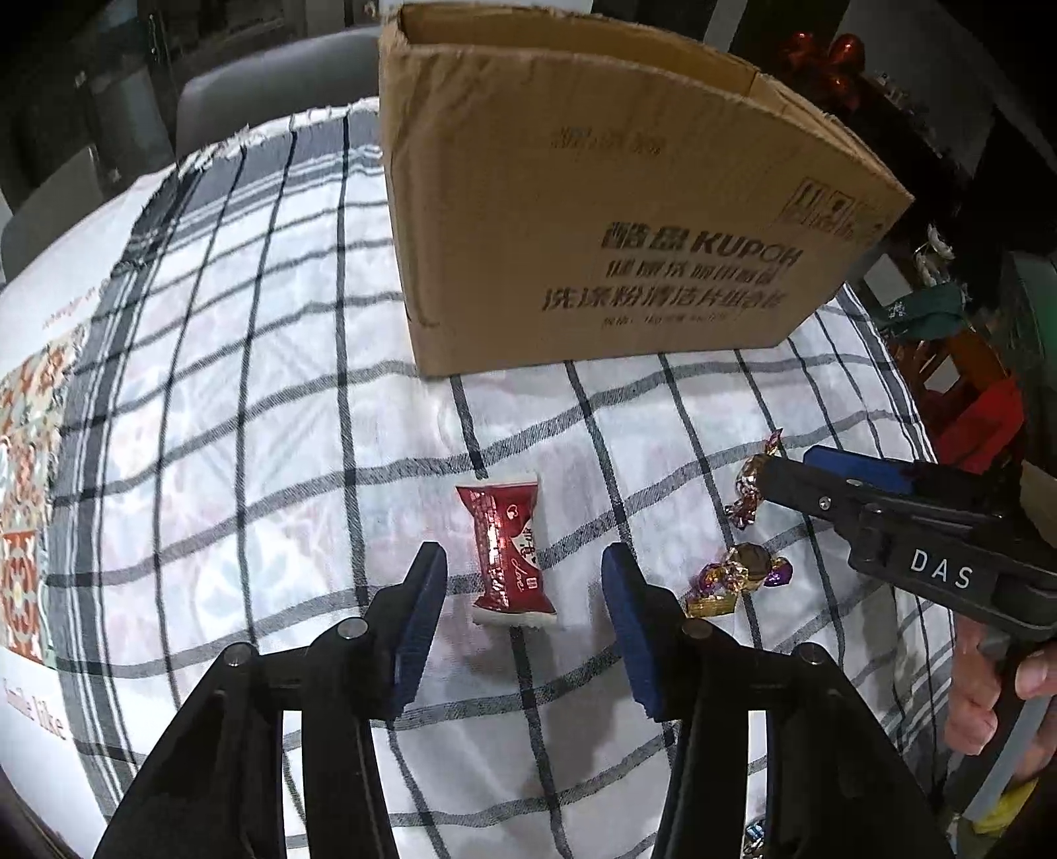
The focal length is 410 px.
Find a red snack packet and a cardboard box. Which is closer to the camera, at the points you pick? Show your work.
Red snack packet: at (501, 508), depth ~ 15.4 cm
Cardboard box: at (600, 189), depth ~ 10.1 cm
Compare the depths: 10.1 < 15.4
Closer: cardboard box
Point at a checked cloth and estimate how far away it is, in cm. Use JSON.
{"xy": [262, 460], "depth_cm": 16.5}
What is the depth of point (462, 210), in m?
0.100
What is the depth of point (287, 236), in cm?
22.3
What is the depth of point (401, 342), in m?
0.196
